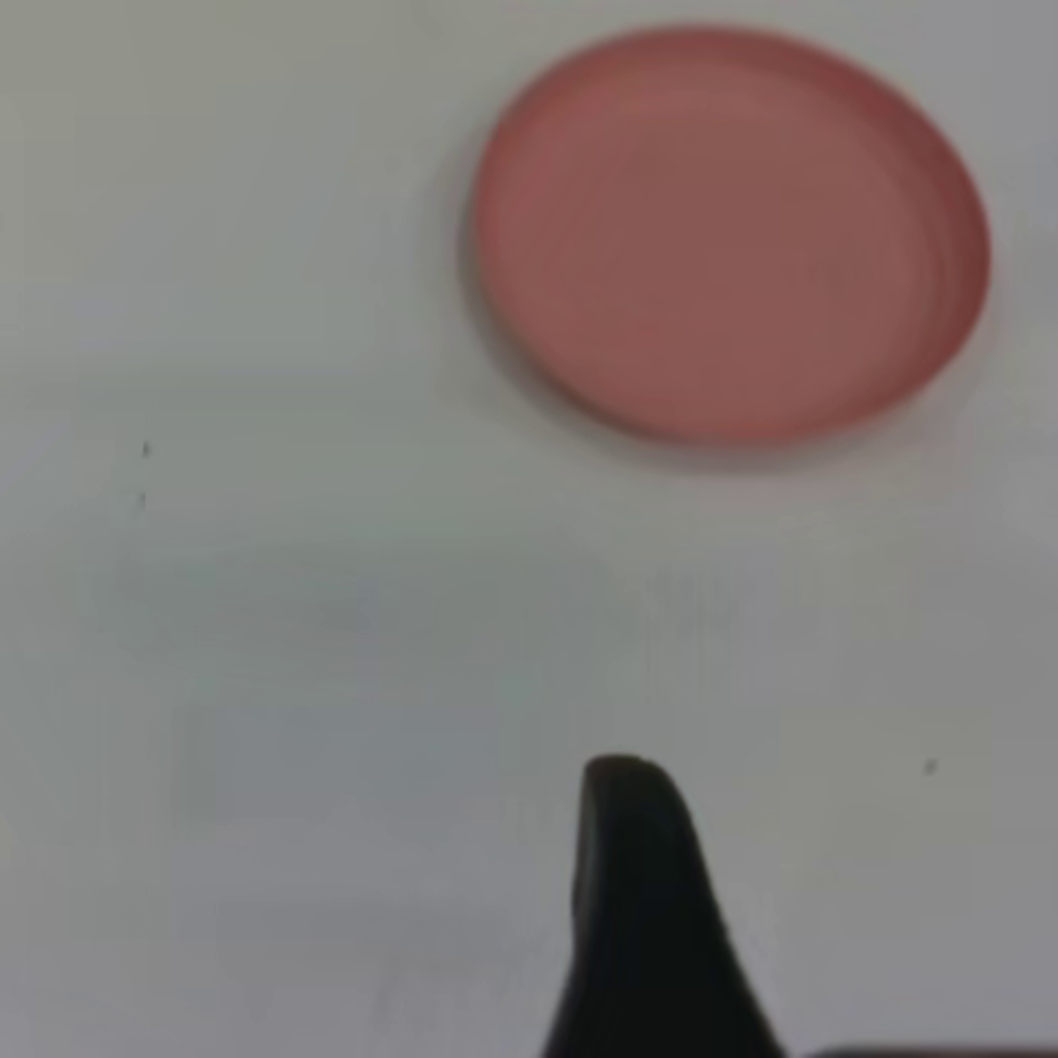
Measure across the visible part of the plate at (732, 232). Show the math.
Physical span ≈ 20.4 cm
Edge pixels: (473, 216), (991, 259)
Span in the image = √((991 - 473)² + (259 - 216)²) = 520 px
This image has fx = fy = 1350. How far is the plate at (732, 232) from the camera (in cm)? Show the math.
Distance from the camera = focal length · physical span / span in the image = 1350 · 20.4 / 520 = 53.0 cm
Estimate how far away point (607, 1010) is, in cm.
8.7
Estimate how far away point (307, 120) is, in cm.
57.0
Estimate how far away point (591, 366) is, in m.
0.521
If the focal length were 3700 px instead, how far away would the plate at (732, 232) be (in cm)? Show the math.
Distance from the camera = focal length · physical span / span in the image = 3700 · 20.4 / 520 = 145.2 cm
